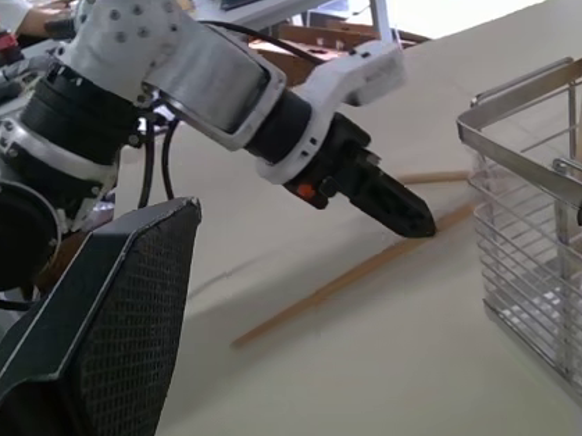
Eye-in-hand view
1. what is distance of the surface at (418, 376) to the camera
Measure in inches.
12.1 in from the camera.
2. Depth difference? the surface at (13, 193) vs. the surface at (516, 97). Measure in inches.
2.0 in.
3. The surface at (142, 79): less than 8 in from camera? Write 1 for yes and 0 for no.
0
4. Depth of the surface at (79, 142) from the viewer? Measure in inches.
Depth: 12.7 in.
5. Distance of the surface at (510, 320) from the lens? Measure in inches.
Estimated at 12.2 in.
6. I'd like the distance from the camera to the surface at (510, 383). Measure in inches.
About 11.2 in from the camera.
